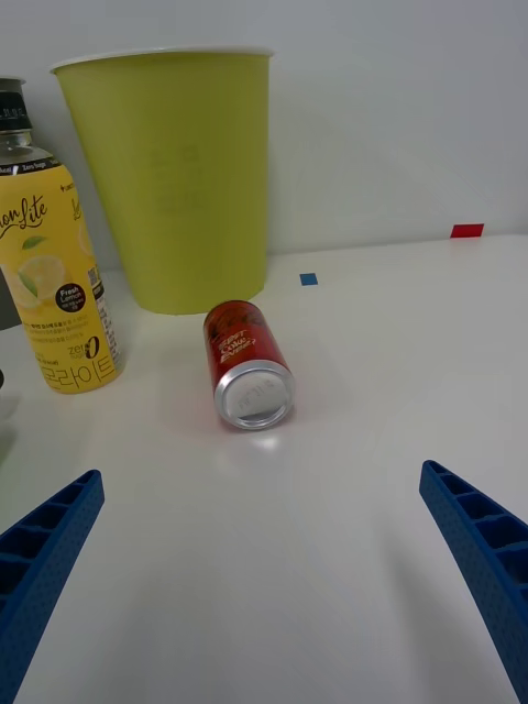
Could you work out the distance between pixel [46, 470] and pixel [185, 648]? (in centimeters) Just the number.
15.0
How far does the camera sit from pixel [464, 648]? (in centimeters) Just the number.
16.8
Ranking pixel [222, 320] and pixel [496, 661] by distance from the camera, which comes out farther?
pixel [222, 320]
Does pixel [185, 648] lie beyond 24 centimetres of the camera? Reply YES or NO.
NO
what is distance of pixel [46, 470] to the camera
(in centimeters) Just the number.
27.2
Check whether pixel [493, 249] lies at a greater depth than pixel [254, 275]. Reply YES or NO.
YES
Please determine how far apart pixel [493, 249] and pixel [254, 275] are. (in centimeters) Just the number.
32.9
